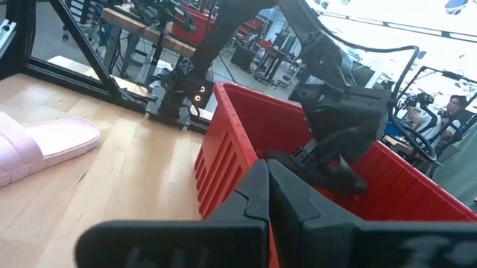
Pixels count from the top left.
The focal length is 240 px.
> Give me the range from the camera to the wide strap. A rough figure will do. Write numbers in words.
Three hundred thirty millimetres
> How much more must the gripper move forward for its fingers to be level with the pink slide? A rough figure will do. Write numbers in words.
Two hundred forty-six millimetres
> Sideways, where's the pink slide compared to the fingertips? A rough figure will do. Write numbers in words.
Three hundred twenty millimetres left
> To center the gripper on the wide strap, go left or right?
Left
